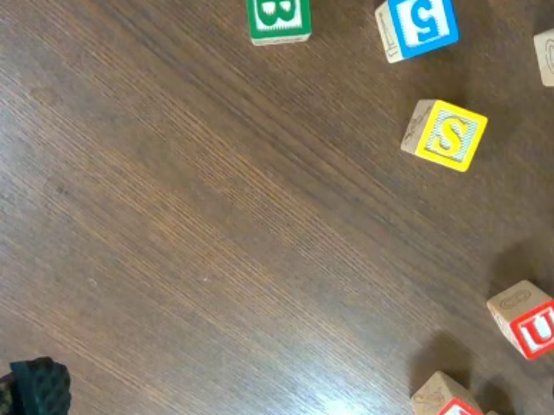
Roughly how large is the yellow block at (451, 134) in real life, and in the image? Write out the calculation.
Real size: about 3.0 cm
Edges: (441, 163), (462, 108)
Size in pixels = sqrt((462 - 441)^2 + (163 - 108)^2) = 59 px
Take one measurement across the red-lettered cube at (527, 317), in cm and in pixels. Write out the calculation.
Real size: about 4.1 cm
Edges: (512, 288), (546, 350)
Size in pixels = sqrt((546 - 512)^2 + (350 - 288)^2) = 71 px
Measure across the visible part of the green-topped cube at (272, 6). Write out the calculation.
Real size: about 3.0 cm
Edges: (248, 9), (309, 4)
Size in pixels = sqrt((309 - 248)^2 + (9 - 4)^2) = 61 px
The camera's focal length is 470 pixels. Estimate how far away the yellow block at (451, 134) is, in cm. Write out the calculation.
Depth = focal length * real size / size in pixels = 470 * 3.0 / 59 = 23.9 cm
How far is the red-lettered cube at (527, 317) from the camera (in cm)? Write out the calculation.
Depth = focal length * real size / size in pixels = 470 * 4.1 / 71 = 27.1 cm
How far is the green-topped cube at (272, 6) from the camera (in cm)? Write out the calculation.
Depth = focal length * real size / size in pixels = 470 * 3.0 / 61 = 23.1 cm
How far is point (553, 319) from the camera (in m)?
0.27
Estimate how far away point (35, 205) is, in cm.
27.1
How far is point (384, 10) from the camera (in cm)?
23.4
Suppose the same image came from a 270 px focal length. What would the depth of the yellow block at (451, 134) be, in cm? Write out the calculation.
Depth = focal length * real size / size in pixels = 270 * 3.0 / 59 = 13.7 cm
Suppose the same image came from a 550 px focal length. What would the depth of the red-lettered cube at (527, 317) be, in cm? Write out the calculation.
Depth = focal length * real size / size in pixels = 550 * 4.1 / 71 = 31.8 cm
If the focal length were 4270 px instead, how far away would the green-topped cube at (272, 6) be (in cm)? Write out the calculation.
Depth = focal length * real size / size in pixels = 4270 * 3.0 / 61 = 210.0 cm
